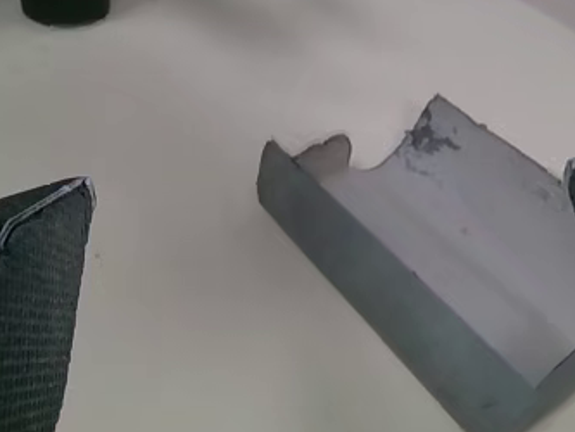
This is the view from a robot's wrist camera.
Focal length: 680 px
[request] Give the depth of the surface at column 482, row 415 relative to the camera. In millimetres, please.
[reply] 239
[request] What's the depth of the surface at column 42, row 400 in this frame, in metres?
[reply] 0.079
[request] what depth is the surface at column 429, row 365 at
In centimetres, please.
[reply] 25.6
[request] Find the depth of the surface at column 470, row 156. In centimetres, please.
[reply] 33.8
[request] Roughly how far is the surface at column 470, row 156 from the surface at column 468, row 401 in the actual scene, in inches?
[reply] 5.3
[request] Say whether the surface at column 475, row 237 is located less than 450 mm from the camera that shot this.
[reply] yes
